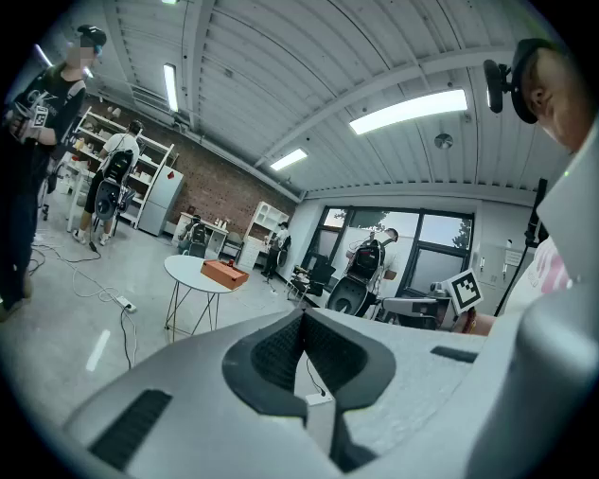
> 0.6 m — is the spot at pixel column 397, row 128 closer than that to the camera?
no
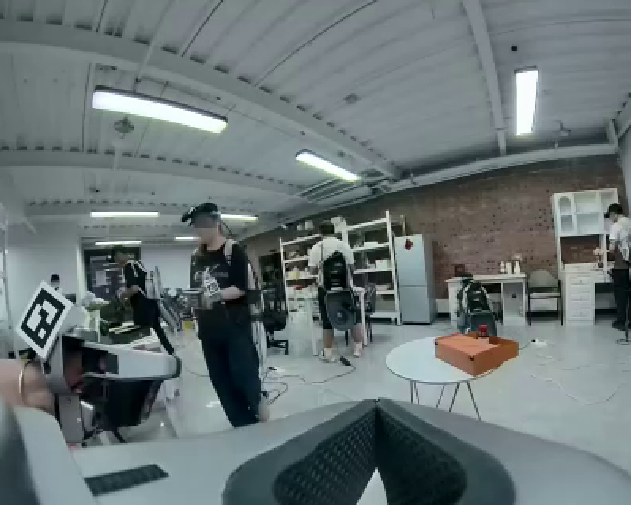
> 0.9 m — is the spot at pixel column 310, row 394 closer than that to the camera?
no
